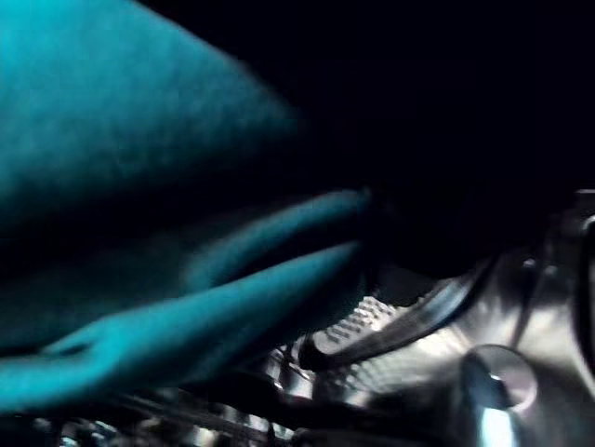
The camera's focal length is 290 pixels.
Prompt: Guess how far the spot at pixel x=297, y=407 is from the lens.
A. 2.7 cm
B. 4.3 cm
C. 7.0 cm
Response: C

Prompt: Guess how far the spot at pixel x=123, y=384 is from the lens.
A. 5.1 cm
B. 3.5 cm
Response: A

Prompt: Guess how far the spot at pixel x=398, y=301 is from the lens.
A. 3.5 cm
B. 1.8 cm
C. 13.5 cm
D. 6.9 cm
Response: D

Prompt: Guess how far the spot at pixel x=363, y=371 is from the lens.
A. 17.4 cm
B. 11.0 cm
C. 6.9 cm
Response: C

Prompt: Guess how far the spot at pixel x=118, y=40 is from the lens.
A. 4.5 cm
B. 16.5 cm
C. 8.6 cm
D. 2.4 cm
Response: A

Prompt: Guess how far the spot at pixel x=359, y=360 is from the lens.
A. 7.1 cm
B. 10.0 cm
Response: A

